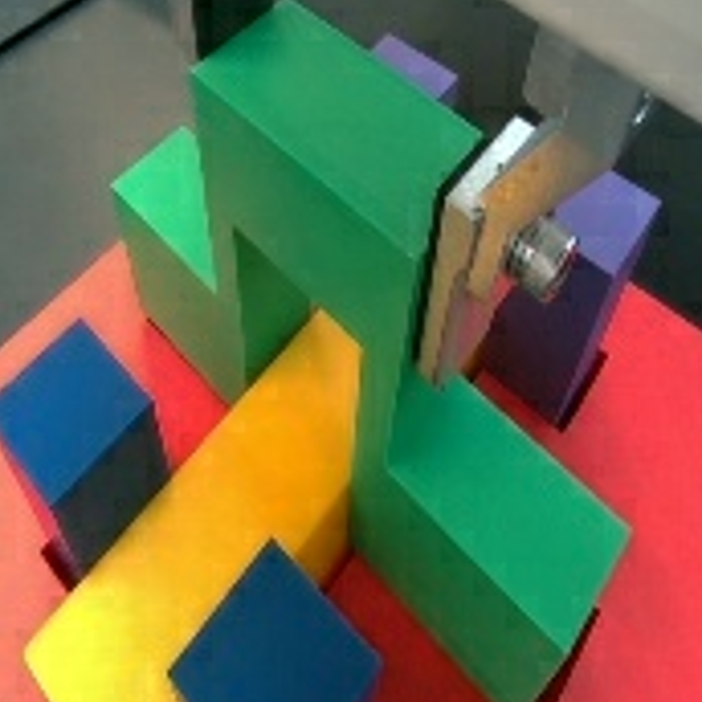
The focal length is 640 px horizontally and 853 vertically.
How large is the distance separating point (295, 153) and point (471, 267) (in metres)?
0.041

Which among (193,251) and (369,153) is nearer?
(369,153)

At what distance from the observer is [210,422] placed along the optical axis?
0.211 metres

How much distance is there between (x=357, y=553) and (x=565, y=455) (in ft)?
0.243

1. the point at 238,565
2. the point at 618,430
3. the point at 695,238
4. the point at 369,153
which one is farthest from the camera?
the point at 695,238

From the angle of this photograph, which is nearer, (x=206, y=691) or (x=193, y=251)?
(x=206, y=691)

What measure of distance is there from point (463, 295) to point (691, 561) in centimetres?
12.0

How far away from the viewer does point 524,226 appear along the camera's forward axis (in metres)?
0.117

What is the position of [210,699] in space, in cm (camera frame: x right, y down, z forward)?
(-2.7, 5.0, 11.8)

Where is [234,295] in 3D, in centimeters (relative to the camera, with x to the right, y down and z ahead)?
(-3.3, -1.2, 17.8)

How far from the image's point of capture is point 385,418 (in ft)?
0.502

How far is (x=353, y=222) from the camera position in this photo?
0.420 ft

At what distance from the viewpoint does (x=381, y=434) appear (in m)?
0.158

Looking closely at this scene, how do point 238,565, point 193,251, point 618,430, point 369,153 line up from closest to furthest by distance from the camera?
point 369,153 < point 238,565 < point 193,251 < point 618,430

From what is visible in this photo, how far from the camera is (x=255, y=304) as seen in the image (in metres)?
0.183

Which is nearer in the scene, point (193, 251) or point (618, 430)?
point (193, 251)

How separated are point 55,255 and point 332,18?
0.197 meters

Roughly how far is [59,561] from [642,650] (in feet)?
0.576

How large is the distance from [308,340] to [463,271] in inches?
3.26

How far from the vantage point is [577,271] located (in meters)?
0.183

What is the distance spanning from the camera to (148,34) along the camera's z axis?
41.0 centimetres

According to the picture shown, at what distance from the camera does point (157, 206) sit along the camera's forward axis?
7.55 inches

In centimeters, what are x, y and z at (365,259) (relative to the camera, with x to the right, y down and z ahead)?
(0.3, -1.4, 13.1)
